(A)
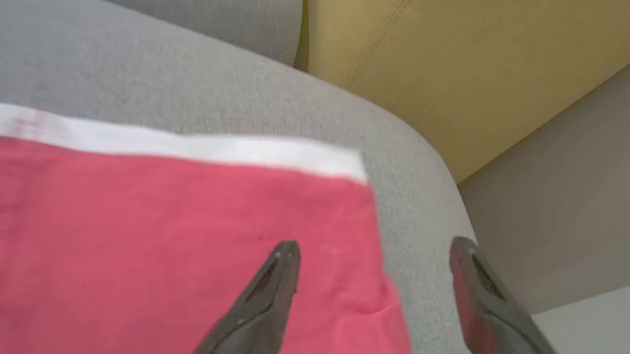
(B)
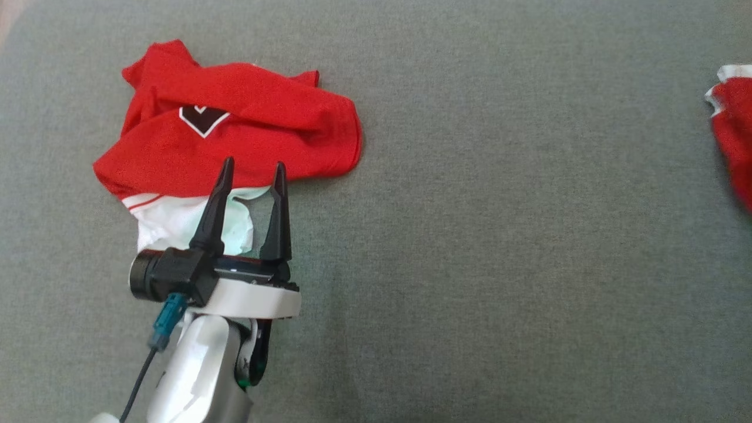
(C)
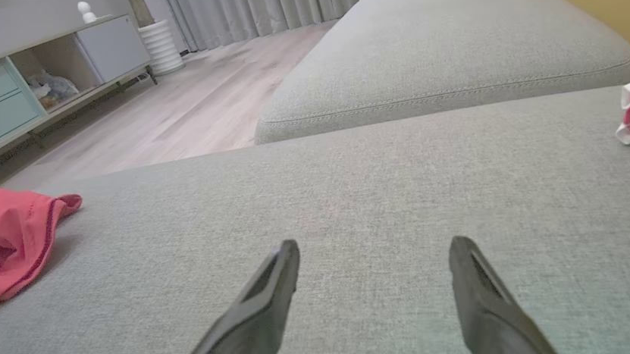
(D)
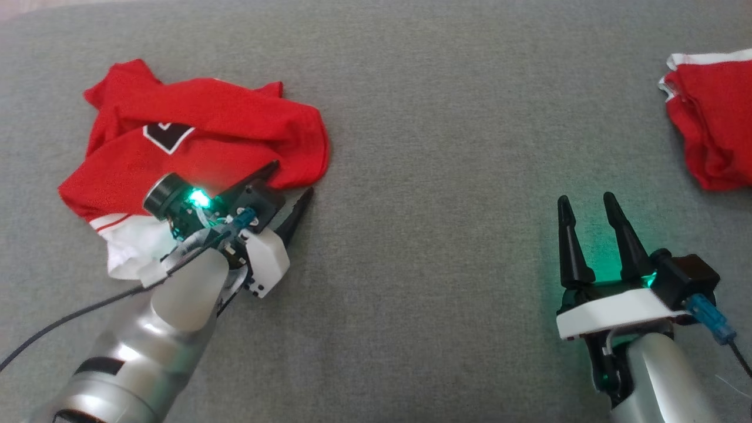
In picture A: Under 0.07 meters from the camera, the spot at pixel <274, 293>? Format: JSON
{"result": false}
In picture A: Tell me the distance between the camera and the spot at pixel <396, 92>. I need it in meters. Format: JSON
{"result_m": 0.428}
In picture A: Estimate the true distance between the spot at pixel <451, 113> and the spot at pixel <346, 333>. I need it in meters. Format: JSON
{"result_m": 0.356}
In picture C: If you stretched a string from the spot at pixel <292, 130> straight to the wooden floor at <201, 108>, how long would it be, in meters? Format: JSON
{"result_m": 1.667}
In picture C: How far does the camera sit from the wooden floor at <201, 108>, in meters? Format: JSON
{"result_m": 2.106}
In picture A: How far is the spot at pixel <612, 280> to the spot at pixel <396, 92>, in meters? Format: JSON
{"result_m": 0.425}
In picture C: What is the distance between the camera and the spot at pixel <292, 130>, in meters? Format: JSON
{"result_m": 0.559}
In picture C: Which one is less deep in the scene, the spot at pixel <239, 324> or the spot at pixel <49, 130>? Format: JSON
{"result": "spot at pixel <239, 324>"}
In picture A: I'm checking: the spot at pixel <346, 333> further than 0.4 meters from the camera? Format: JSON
{"result": false}
